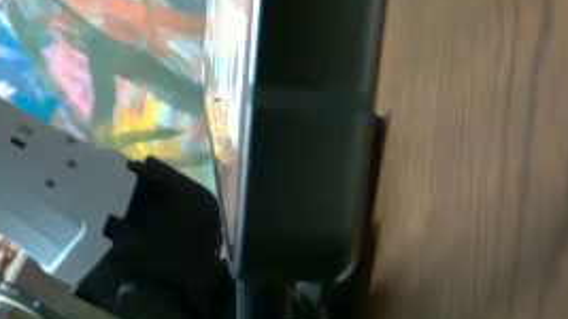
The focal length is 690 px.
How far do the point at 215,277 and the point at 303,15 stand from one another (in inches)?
13.57

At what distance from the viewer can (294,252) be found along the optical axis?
7.3 cm

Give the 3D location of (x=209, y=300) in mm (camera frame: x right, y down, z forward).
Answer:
(-42, 79, 389)

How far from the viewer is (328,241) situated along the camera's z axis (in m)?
0.07

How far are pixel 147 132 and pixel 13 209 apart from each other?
0.94 metres

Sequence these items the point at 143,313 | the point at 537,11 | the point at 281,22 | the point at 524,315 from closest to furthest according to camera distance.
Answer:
1. the point at 281,22
2. the point at 524,315
3. the point at 143,313
4. the point at 537,11

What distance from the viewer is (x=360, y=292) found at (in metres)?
0.46

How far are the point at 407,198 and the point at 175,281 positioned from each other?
17.6 cm

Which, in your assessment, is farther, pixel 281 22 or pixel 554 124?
pixel 554 124

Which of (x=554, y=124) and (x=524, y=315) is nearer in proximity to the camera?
(x=524, y=315)

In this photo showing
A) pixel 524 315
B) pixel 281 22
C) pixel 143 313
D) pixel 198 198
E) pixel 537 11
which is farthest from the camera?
pixel 537 11

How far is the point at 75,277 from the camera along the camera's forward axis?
1.177 ft

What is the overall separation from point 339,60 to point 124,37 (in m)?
1.08

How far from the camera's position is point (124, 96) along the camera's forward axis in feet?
3.95

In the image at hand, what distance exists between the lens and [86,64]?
3.809 feet

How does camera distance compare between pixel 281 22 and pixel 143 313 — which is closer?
pixel 281 22

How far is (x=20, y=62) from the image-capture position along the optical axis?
1.19 meters

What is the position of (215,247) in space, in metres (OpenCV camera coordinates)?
(-0.040, 0.051, 0.402)

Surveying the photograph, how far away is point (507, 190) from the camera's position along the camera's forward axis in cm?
39.6

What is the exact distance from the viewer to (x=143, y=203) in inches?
15.07

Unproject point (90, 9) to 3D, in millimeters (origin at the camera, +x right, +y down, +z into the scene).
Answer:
(-305, -236, 1058)

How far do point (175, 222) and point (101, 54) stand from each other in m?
0.81

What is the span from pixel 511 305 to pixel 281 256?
305 mm
